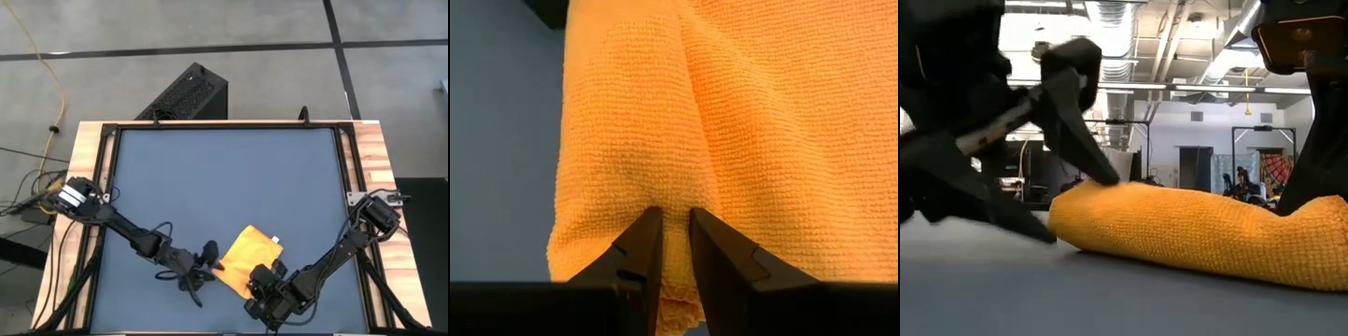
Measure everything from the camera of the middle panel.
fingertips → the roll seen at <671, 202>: 0.009 meters
